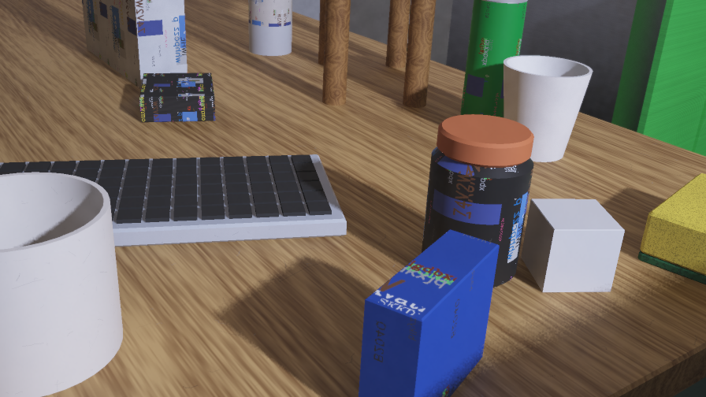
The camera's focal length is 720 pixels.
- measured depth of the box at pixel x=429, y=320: 12.3 in
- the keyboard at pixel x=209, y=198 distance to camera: 20.9 in
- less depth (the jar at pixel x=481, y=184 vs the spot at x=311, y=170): the jar at pixel x=481, y=184
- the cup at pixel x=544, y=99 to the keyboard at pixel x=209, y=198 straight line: 12.3 in
